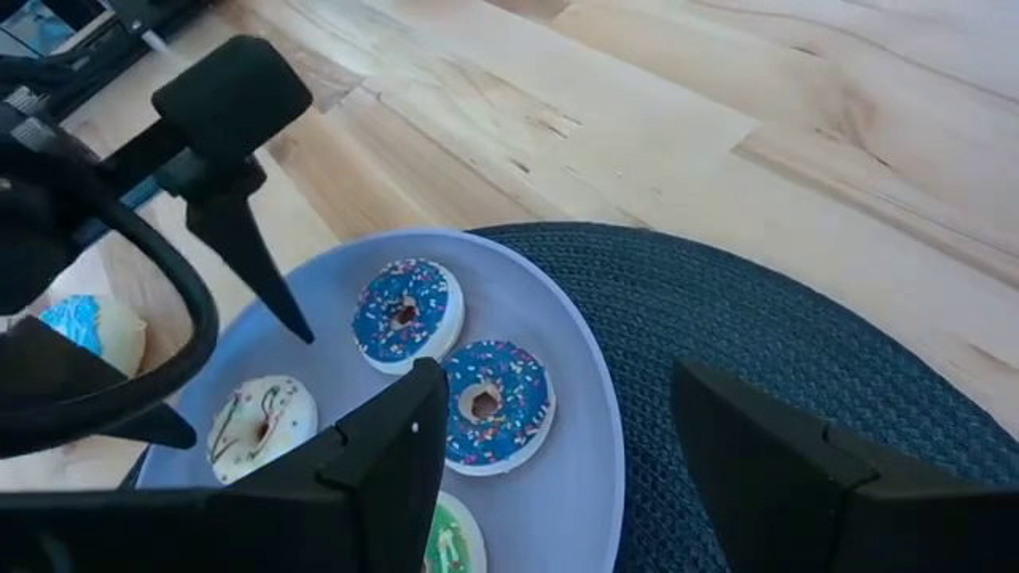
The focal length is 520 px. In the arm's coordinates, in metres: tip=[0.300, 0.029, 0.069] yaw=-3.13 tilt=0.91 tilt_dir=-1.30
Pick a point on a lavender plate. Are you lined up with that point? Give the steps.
Lavender plate: pixel (546, 508)
Going straight down, the gripper lands at: (605, 437)
Offset right in the picture ≈ -0.022 m
Offset up in the picture ≈ -0.018 m
Picture right, in the arm's axes = (cos(yaw), sin(yaw)) = (cos(-3.13), sin(-3.13)) = (-1.000, -0.012)
Picture up, in the arm's axes = (-sin(yaw), cos(yaw)) = (0.012, -1.000)
Move = offset right · picture right + offset up · picture up = -0.022 · (-1.000, -0.012) + (-0.018) · (0.012, -1.000) = (0.022, 0.018) m
New position = tip + move = (0.300, 0.029) + (0.022, 0.018) = (0.322, 0.047) m
Distance to move = √(0.022² + 0.018²) = 0.028 m
Lined up (within 0.02 m)? 0.028 ≥ 0.02, so no
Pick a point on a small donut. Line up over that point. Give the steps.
Small donut: pixel (500, 387)
Going straight down, the gripper lands at: (605, 437)
Offset right in the picture ≈ -0.036 m
Offset up in the picture ≈ 0.021 m
Picture right, in the arm's axes = (cos(yaw), sin(yaw)) = (cos(-3.13), sin(-3.13)) = (-1.000, -0.012)
Picture up, in the arm's axes = (-sin(yaw), cos(yaw)) = (0.012, -1.000)
Move = offset right · picture right + offset up · picture up = -0.036 · (-1.000, -0.012) + 0.021 · (0.012, -1.000) = (0.036, -0.021) m
New position = tip + move = (0.300, 0.029) + (0.036, -0.021) = (0.336, 0.008) m
Distance to move = √(0.036² + (-0.021)²) = 0.042 m
Lined up already (within 0.02 m)? 0.042 ≥ 0.02, so no
